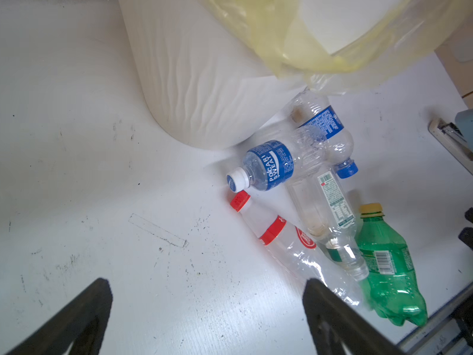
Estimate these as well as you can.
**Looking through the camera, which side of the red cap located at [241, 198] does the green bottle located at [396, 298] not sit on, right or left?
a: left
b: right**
a

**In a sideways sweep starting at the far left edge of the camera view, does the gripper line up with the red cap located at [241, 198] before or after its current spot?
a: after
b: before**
a

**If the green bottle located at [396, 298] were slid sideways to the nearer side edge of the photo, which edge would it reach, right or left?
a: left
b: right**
b

